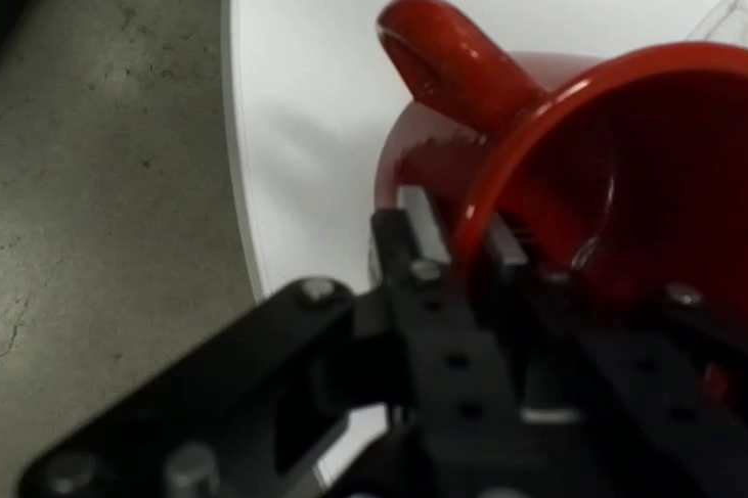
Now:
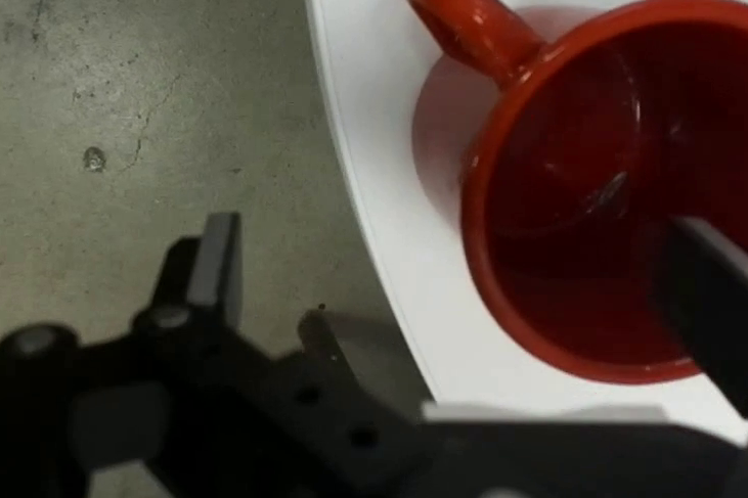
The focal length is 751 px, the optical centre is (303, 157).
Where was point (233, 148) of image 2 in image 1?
[116, 332]
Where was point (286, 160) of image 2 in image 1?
[169, 343]
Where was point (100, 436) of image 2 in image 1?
on the gripper
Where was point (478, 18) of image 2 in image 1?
moved
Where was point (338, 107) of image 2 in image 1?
[261, 264]
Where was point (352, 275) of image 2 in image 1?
hidden
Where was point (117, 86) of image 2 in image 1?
out of view
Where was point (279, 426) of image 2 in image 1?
on the gripper
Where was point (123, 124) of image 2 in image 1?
out of view
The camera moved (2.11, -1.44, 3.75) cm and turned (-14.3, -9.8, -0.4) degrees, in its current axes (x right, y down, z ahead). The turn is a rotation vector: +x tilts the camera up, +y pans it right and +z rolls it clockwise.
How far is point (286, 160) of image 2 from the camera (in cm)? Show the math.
In image 1: (169, 343)
Lens distortion: small
Corrected for the turn = (169, 343) rotated by (14.3, 9.8, 0.4) degrees = (301, 150)
Shift in x = 301 - 286 = 15 px
Pixels from centre = 301 - 303 = -2 px
Depth = (focal length × move right - pixels from centre × move ahead) / shift = (751 × 2.11 - (-2) × 3.75) / 15 = (1584.61 - (-7.5)) / 15 = 1592.11 / 15 = 106.1 cm
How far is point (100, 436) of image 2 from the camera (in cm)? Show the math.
In image 1: it moves with the camera, so can't triangulate
Depth ≈ 10.9 cm
